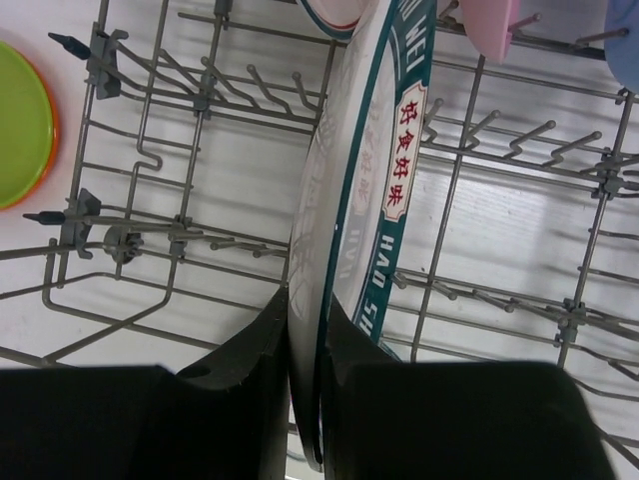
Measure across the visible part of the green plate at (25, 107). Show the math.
Real size ≈ 11.1 cm
Opposite edges: (26, 60), (26, 194)
Size in pixels = 194 - 60 = 134 px
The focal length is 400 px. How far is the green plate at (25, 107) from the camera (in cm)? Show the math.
Depth = focal length × real size / size in pixels = 400 × 11.1 / 134 = 33.1 cm
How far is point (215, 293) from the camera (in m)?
0.346
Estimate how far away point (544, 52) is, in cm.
30.3
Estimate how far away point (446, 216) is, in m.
0.323
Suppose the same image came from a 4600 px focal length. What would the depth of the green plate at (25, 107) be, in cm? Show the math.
Depth = focal length × real size / size in pixels = 4600 × 11.1 / 134 = 381.0 cm
